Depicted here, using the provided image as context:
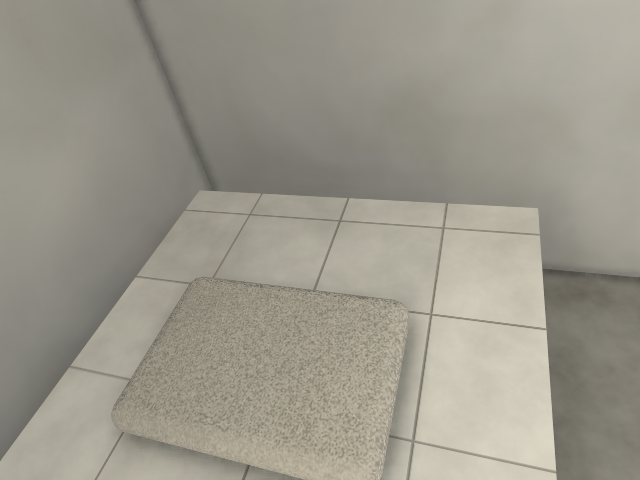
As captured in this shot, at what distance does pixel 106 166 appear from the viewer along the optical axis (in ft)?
3.770

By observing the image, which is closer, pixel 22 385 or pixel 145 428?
pixel 145 428

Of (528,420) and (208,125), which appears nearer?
(528,420)

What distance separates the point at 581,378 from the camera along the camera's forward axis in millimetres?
1173

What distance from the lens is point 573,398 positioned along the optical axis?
1140 mm

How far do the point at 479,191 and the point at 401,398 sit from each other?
2.677ft

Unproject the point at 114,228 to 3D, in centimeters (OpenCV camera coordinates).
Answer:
(-54.5, -3.0, 119.2)

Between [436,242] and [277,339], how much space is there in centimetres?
38.0

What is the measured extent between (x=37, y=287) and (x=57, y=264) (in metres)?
0.068

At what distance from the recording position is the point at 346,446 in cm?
57.7

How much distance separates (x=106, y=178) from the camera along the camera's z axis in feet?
3.780

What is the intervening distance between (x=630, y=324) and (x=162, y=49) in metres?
1.529

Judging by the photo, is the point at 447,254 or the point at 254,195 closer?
the point at 447,254

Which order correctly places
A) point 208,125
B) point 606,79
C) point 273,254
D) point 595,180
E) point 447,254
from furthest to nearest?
point 208,125
point 595,180
point 606,79
point 273,254
point 447,254

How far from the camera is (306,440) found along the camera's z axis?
1.938 feet

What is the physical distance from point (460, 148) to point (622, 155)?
387 mm

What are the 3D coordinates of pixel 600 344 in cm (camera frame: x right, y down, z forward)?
(76.9, 28.6, 123.2)

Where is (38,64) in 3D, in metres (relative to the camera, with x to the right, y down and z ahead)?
(-0.596, -0.371, 0.951)

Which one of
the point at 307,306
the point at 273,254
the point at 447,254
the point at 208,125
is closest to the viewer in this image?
the point at 307,306

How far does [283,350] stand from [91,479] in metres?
0.335

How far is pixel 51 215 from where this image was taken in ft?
3.312

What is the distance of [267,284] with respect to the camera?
820 millimetres

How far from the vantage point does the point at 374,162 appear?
1.342m
